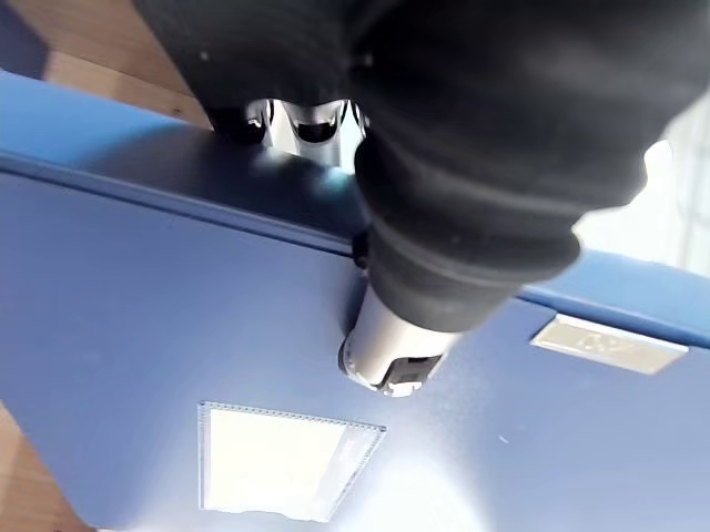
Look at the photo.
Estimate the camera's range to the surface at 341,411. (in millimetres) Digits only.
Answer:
127
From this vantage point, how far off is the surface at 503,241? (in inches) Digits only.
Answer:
2.1
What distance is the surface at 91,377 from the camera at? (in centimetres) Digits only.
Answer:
11.9
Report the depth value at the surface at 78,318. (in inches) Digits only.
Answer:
4.0
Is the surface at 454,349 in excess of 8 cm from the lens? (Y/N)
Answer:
Y
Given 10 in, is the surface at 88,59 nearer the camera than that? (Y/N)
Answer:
N
